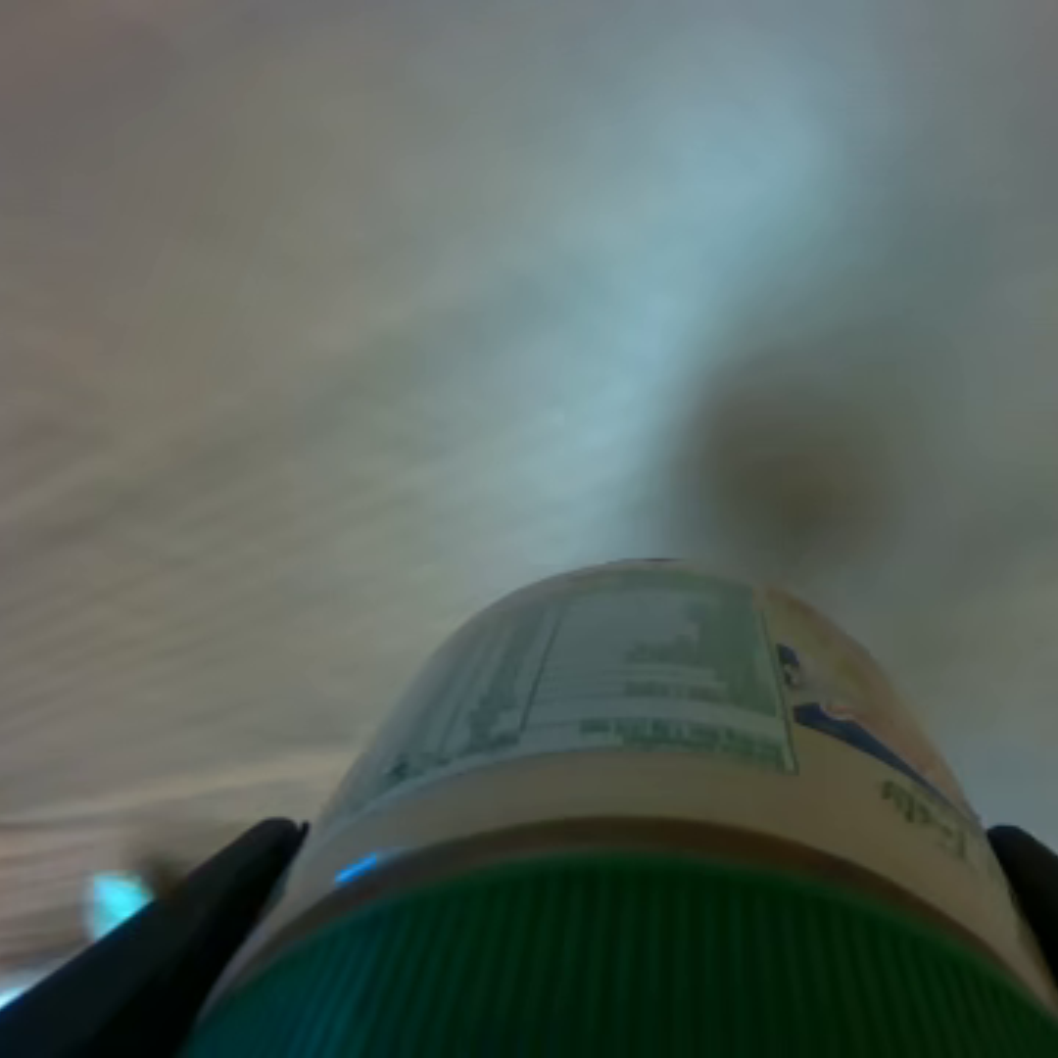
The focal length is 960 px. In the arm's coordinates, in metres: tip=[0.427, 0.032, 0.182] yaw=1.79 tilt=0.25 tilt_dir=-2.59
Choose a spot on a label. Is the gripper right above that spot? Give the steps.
Label: at (612, 674)
Going straight down, the gripper lands at: (707, 522)
Error right in the picture ≈ -0.003 m
Error up in the picture ≈ 0.023 m, after correcting for the viewing angle (in raw pixels, the point is below the landing spot)
Picture right, in the arm's axes = (cos(yaw), sin(yaw)) = (cos(1.79), sin(1.79)) = (-0.217, 0.976)
Picture up, in the arm's axes = (-sin(yaw), cos(yaw)) = (-0.976, -0.217)
Move = error right * picture right + error up * picture up = -0.003 * (-0.217, 0.976) + 0.023 * (-0.976, -0.217) = (-0.022, -0.008) m
Target = tip + move = (0.427, 0.032) + (-0.022, -0.008) = (0.405, 0.024) m
Distance to move = sqrt((-0.022)^2 + (-0.008)^2) = 0.023 m
Lined up (within 0.02 m)? 0.023 >= 0.02, so no
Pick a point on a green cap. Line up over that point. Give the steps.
Green cap: at (659, 956)
Going straight down, the gripper lands at: (707, 522)
Error right in the picture ≈ 0.003 m
Error up in the picture ≈ 0.016 m, after correcting for the viewing angle (in raw pixels, the point is below the landing spot)
Picture right, in the arm's axes = (cos(yaw), sin(yaw)) = (cos(1.79), sin(1.79)) = (-0.217, 0.976)
Picture up, in the arm's axes = (-sin(yaw), cos(yaw)) = (-0.976, -0.217)
Move = error right * picture right + error up * picture up = 0.003 * (-0.217, 0.976) + 0.016 * (-0.976, -0.217) = (-0.016, -0.001) m
Target = tip + move = (0.427, 0.032) + (-0.016, -0.001) = (0.411, 0.031) m
Distance to move = sqrt((-0.016)^2 + (-0.001)^2) = 0.016 m
Lined up already (within 0.02 m)? 0.016 < 0.02, so yes
